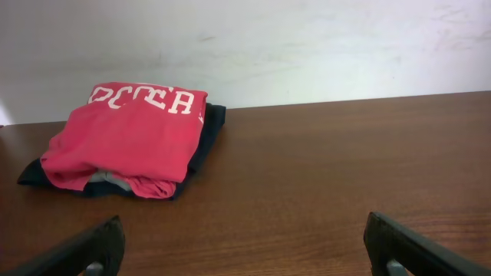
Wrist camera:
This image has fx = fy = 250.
> Forward distance along the approach axis, fingertips to the dark garment at pixel 33,177?
A) 36.6 centimeters
B) 16.9 centimeters
C) 11.5 centimeters
D) 24.9 centimeters
D) 24.9 centimeters
> The red fabric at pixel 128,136 — left of the gripper or not?
A) Yes
B) No
A) Yes
> How far ahead, along the approach direction, is the red fabric from the gripper fingers?
A) 38.1 centimeters
B) 23.7 centimeters
B) 23.7 centimeters
> Quick one: lateral offset from the jaws to the dark garment at pixel 33,177?
A) left 33.4 centimeters
B) right 33.4 centimeters
A) left 33.4 centimeters
